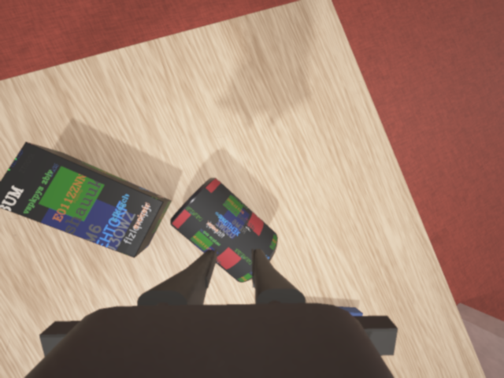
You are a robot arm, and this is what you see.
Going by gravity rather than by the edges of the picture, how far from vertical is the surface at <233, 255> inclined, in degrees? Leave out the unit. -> 68
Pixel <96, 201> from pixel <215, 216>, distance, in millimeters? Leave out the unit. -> 120
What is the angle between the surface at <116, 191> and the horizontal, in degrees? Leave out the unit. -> 0
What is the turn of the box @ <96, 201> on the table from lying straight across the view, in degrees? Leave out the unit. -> 25
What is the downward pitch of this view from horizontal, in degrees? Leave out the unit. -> 77
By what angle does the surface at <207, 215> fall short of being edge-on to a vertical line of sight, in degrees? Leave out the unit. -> 90
